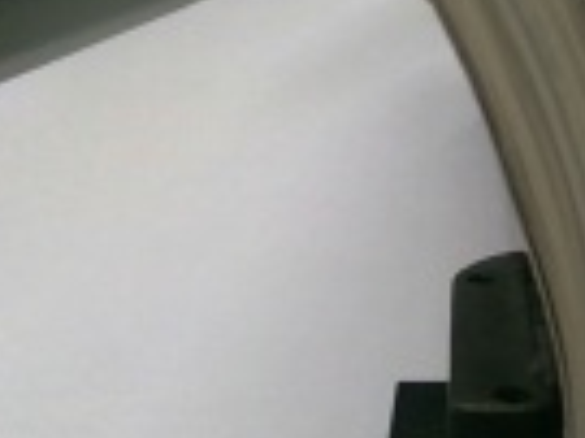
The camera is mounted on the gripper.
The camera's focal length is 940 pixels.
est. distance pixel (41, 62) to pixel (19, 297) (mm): 1620
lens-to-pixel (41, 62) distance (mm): 1830
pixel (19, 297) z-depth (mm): 280
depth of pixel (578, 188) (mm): 63
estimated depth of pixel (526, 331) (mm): 93
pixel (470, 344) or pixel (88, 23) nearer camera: pixel (470, 344)
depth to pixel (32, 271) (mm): 292
